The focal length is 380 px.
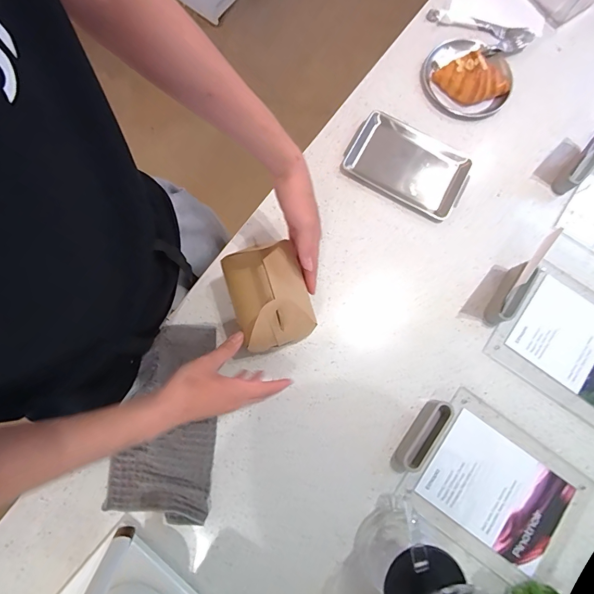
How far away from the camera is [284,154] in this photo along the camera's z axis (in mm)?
441

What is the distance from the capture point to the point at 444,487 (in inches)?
22.15

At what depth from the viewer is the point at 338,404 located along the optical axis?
1.921 feet

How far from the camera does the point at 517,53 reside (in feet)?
2.316

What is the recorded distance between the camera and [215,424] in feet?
1.859

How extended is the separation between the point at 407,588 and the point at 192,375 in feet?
1.151

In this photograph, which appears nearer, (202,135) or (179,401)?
(179,401)

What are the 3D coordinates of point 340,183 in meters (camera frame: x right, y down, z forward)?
(0.077, -0.199, 0.661)

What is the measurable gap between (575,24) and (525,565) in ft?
3.101

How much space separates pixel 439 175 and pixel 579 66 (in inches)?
14.04

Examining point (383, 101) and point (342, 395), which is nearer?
point (342, 395)

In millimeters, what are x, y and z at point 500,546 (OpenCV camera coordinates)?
(297, 364, 549)

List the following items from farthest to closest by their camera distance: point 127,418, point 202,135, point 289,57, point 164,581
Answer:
point 289,57 → point 202,135 → point 164,581 → point 127,418

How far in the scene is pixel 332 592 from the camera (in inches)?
20.85

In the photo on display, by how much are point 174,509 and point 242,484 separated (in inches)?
3.84

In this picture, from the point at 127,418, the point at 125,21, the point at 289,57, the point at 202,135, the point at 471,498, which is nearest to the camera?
the point at 125,21

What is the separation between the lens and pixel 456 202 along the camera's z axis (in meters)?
0.645

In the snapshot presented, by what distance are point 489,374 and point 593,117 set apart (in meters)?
0.508

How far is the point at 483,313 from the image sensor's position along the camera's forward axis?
61.9cm

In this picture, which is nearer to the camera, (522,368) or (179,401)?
(179,401)

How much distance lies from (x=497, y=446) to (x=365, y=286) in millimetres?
318

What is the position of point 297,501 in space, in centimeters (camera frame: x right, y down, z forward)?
(0.1, 30.2, 55.4)

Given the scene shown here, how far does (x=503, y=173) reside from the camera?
0.667 meters
